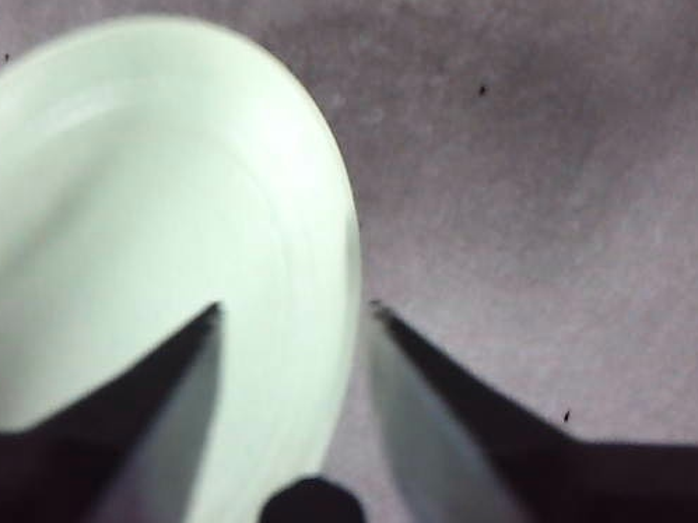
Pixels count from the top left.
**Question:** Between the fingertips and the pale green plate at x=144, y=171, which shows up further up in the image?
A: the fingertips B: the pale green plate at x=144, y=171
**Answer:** B

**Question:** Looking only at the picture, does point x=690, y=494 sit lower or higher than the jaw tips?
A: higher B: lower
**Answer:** B

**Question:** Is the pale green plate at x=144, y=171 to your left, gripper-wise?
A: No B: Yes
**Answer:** B

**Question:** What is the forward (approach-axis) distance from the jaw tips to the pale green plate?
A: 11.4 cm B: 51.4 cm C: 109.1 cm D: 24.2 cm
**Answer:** A

